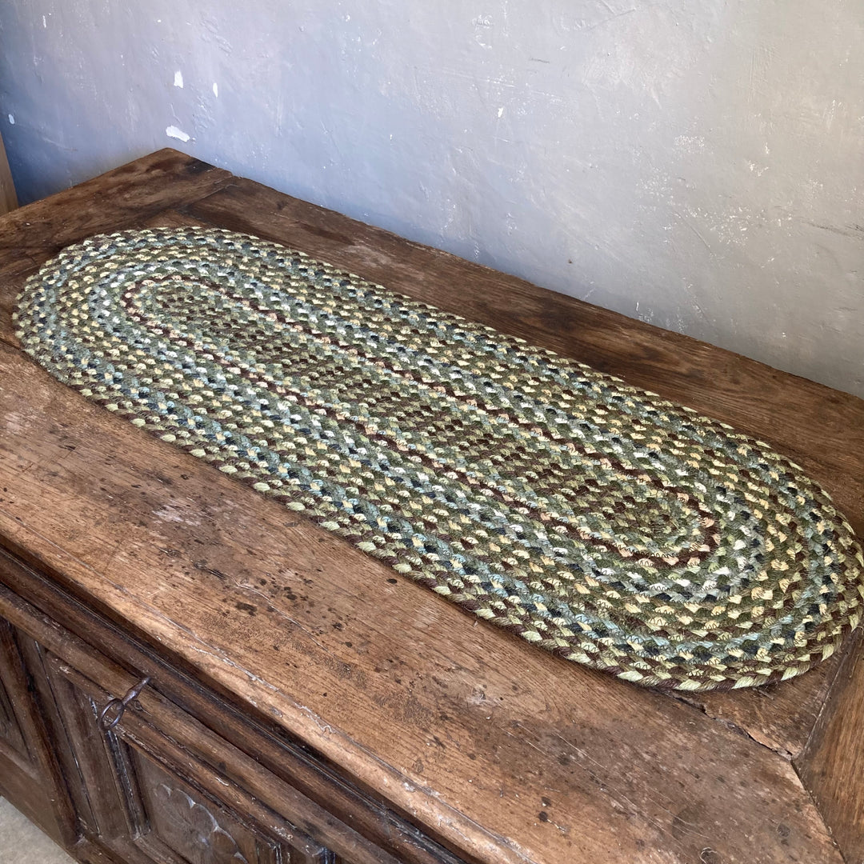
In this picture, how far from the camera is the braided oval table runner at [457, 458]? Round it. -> 123 centimeters
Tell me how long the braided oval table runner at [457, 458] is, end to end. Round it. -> 82 centimeters
